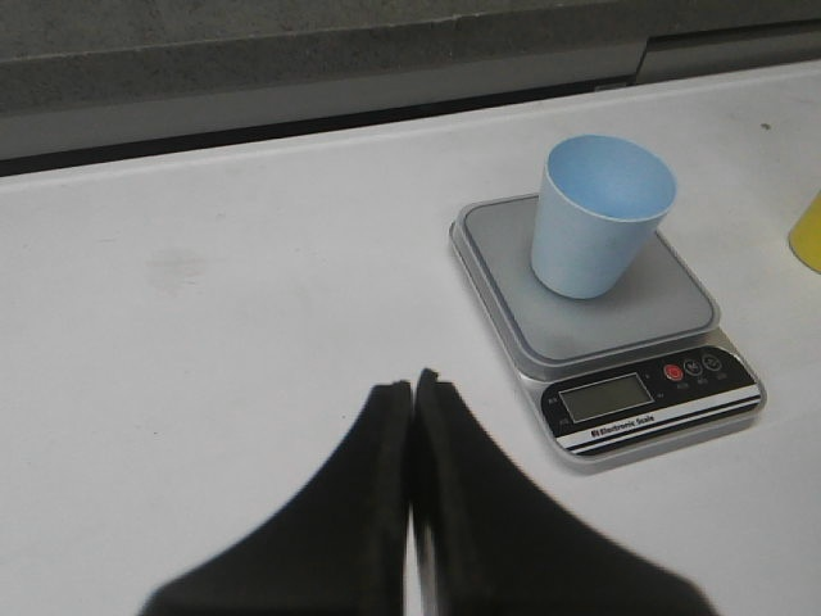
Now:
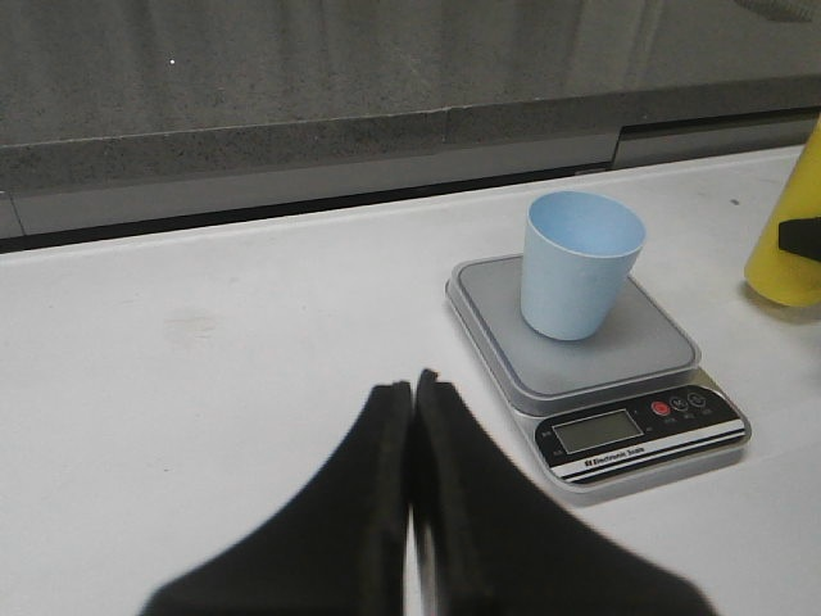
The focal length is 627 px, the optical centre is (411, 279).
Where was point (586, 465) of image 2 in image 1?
[593, 435]
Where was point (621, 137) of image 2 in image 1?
[648, 48]
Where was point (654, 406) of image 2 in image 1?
[667, 369]
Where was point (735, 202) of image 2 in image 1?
[766, 126]
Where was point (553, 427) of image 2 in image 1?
[560, 393]
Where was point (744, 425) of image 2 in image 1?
[760, 392]
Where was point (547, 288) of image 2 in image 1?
[561, 246]
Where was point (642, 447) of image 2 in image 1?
[651, 415]
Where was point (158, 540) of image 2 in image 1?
[148, 511]
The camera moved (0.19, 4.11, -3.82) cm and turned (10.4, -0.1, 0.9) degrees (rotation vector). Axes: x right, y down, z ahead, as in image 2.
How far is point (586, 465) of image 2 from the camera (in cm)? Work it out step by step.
In image 1: (593, 435)
Lens distortion: small
Without the rotation = (593, 435) rotated by (-10.4, 0.1, -0.9) degrees = (610, 560)
Disparity in y = 560 - 465 = 95 px
Pixels from centre = 560 - 279 = 281 px
Depth = (focal length * move down - pixels from centre * move ahead) / disparity = (627 * 4.11 - 281 * (-3.82)) / 95 = (2576.97 - (-1073.42)) / 95 = 3650.39 / 95 = 38.4 cm
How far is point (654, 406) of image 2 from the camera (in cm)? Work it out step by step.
In image 1: (667, 369)
Lens distortion: small
Without the rotation = (667, 369) rotated by (-10.4, 0.1, -0.9) degrees = (682, 485)
Disparity in y = 485 - 406 = 79 px
Pixels from centre = 485 - 279 = 206 px
Depth = (focal length * move down - pixels from centre * move ahead) / disparity = (627 * 4.11 - 206 * (-3.82)) / 79 = (2576.97 - (-786.92)) / 79 = 3363.89 / 79 = 42.6 cm
